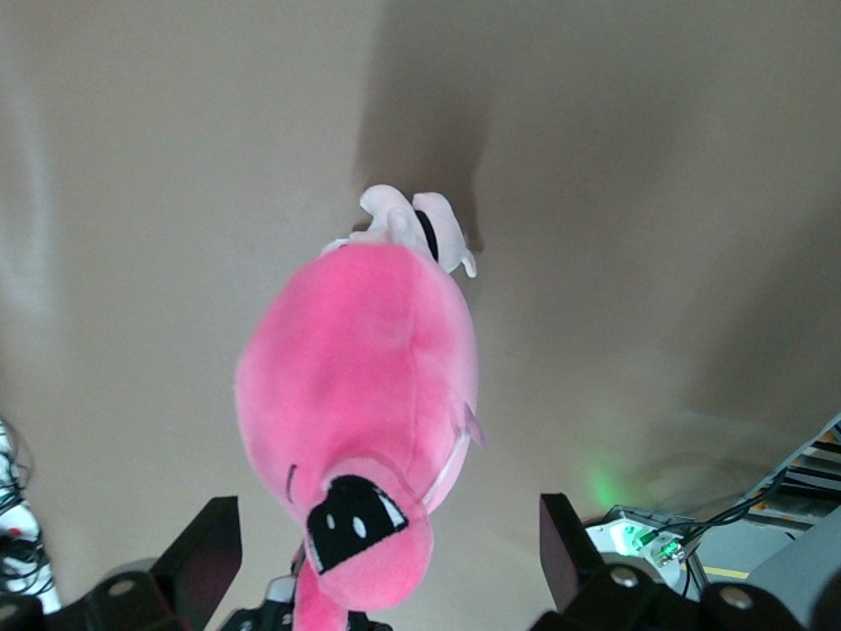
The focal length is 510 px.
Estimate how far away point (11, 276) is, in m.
0.60
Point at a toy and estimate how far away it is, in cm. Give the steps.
Position in the image: (362, 381)
Edge pixels: (243, 440), (472, 417)
Size in the image = √((472 - 243)² + (440 - 417)²) = 230 px
Physical size ≈ 12.4 cm
Distance from the camera = focal length · physical size / size in the image = 510 · 12.4 / 230 = 27.5 cm
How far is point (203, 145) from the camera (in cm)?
50.8
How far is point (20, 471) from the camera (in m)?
0.83
